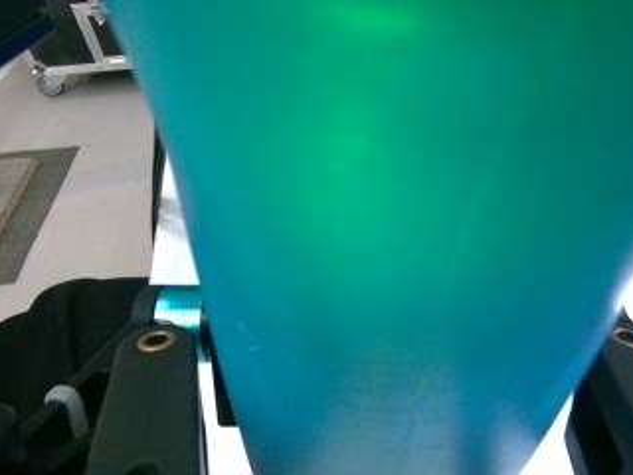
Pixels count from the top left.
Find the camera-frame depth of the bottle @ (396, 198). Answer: 4.1 centimeters
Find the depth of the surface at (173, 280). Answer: 28.9 centimeters
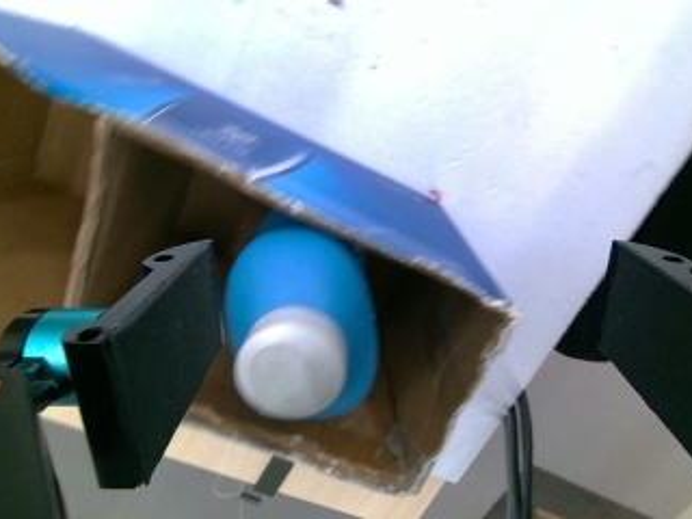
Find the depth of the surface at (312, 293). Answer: 15.4 centimeters
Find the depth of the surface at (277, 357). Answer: 13.7 centimeters
